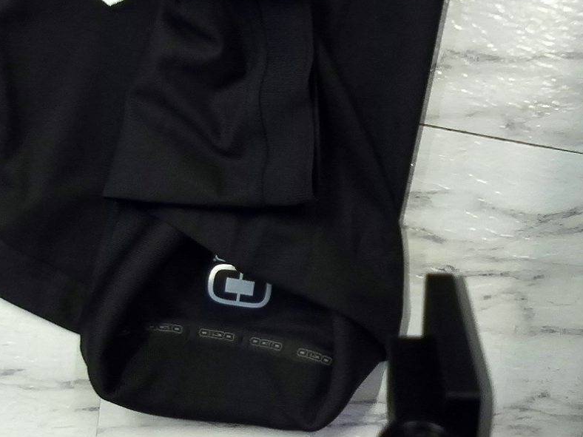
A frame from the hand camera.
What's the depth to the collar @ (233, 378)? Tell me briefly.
It's roughly 470 mm from the lens.
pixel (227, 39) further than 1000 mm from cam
nope
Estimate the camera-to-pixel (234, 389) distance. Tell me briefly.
Somewhere near 470 mm.
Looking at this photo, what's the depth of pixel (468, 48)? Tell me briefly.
Looks like 446 mm.
